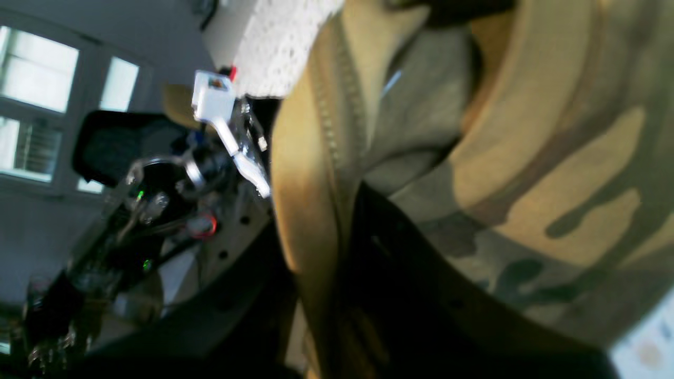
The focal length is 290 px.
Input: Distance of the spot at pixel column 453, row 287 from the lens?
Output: 6.0cm
